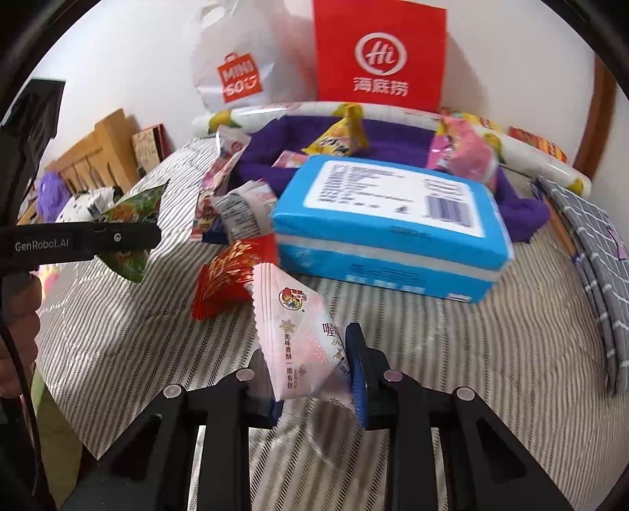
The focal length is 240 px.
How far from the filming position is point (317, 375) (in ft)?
0.277

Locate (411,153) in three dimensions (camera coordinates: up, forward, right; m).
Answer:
(0.168, 0.312, 0.135)

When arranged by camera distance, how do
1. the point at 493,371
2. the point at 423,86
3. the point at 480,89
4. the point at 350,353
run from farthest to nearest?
the point at 480,89 → the point at 423,86 → the point at 493,371 → the point at 350,353

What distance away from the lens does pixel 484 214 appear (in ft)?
0.440

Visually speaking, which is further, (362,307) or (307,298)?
(362,307)

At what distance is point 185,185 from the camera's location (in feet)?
0.977

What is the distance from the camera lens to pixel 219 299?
152 millimetres

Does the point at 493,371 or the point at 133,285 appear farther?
the point at 133,285

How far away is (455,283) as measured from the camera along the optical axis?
0.146m

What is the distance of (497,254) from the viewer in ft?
0.388

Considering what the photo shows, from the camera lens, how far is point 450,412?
0.201 ft

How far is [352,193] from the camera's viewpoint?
0.488 ft

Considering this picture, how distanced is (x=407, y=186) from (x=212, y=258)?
168mm

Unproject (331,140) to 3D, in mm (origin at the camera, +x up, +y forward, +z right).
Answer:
(155, 269, 14)

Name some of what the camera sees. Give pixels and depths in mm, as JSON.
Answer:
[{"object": "blue tissue pack", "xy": [389, 220], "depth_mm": 133}, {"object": "pale pink packet", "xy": [303, 334], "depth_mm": 88}, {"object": "red packet", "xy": [228, 279], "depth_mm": 146}]

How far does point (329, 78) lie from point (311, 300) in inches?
17.03

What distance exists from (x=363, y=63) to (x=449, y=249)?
38.3cm

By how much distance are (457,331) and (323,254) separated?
4.25 inches
